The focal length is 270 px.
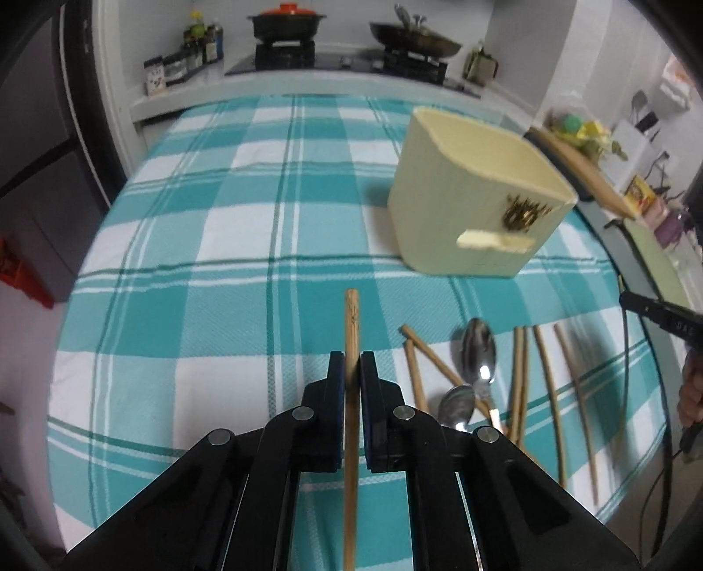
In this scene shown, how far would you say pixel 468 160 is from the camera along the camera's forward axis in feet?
0.90

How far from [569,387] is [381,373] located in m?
0.22

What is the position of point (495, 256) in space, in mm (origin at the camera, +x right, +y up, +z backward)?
(147, 34, -242)

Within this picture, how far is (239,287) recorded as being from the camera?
22.8cm

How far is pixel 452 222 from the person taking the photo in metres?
0.20

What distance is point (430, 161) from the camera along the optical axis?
187 millimetres

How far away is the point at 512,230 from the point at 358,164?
23.6 centimetres

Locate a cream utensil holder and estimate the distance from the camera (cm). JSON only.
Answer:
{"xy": [475, 211], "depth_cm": 19.0}

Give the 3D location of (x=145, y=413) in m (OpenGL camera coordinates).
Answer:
(-0.161, -0.098, -0.153)

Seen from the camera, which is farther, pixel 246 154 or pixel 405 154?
pixel 246 154

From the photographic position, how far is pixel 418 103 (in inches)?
21.95

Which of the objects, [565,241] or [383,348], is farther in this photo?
[565,241]

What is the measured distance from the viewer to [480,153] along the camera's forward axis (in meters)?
0.26

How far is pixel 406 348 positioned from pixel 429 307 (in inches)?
1.96

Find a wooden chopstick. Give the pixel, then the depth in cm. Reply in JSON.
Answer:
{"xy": [352, 320], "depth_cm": 13.4}

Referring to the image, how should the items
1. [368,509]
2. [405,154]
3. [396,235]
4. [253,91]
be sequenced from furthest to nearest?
[253,91], [396,235], [405,154], [368,509]

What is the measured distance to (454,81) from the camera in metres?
0.71

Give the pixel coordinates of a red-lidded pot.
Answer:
(288, 22)

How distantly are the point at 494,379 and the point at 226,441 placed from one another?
224 millimetres

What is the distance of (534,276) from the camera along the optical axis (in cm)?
28.7

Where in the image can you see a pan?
(415,39)
